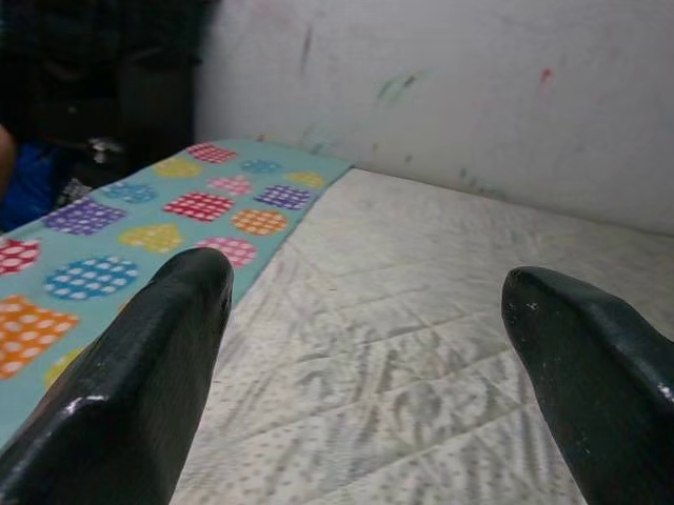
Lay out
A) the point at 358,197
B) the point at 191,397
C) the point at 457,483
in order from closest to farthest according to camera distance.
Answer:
the point at 191,397 < the point at 457,483 < the point at 358,197

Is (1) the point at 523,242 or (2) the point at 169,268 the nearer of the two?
(2) the point at 169,268

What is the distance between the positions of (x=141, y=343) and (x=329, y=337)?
611mm

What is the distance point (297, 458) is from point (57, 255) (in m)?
0.57

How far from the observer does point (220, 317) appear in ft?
0.31

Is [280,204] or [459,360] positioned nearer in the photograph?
[459,360]

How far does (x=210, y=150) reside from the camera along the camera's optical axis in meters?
1.30

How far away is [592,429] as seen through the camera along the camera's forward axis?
2.79 inches

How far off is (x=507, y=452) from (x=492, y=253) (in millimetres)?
567

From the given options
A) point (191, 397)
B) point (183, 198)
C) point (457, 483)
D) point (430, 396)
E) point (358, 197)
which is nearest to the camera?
point (191, 397)

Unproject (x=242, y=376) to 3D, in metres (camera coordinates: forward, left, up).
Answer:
(0.566, 0.130, -0.164)

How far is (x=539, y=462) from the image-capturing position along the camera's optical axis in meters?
0.51

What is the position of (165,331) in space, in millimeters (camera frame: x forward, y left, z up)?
(66, 27, -12)

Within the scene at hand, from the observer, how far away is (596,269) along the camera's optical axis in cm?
100.9

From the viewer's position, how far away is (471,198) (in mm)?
1329

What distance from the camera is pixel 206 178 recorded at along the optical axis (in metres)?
1.12

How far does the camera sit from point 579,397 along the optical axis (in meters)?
0.07

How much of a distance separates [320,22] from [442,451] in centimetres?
124.7

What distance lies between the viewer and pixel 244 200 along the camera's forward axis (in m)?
1.05

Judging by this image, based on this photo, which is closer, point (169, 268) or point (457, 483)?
point (169, 268)

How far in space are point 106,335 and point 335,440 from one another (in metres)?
0.48

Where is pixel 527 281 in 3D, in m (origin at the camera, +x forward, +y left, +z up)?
(0.093, -0.041, -0.006)

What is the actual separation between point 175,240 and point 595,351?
86.4 cm
